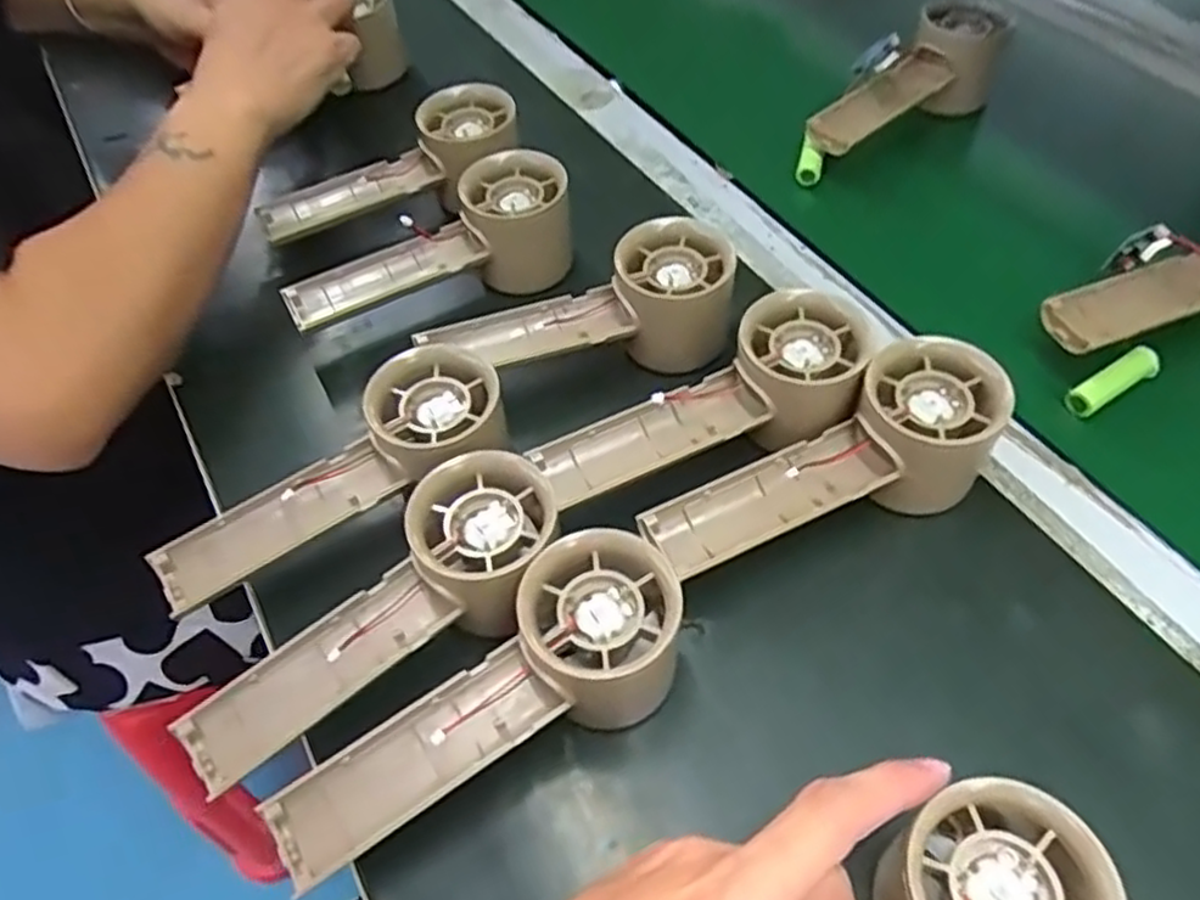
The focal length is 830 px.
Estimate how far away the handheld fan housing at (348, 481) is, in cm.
35.4
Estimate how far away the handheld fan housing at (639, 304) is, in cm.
40.7
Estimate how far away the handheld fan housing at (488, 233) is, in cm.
44.2
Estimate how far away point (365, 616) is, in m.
0.295
